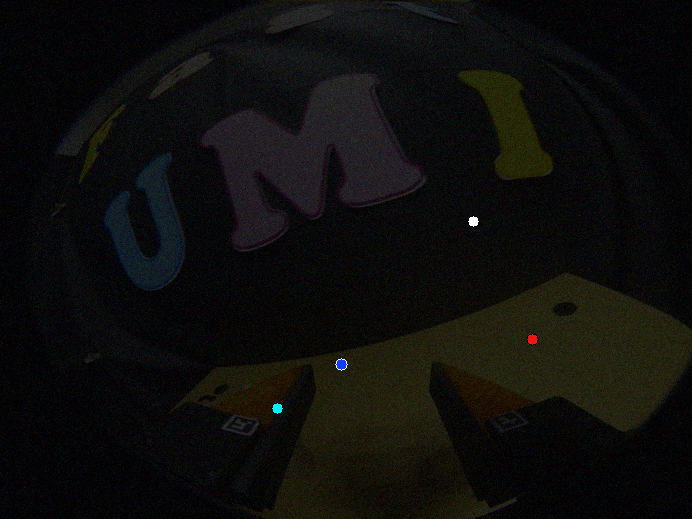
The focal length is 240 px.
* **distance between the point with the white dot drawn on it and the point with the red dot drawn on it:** 270 mm
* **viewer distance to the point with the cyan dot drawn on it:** 88 mm
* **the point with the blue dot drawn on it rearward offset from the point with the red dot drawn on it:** 169 mm
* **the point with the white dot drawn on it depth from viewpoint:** 375 mm
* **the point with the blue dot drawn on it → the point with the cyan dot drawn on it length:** 396 mm
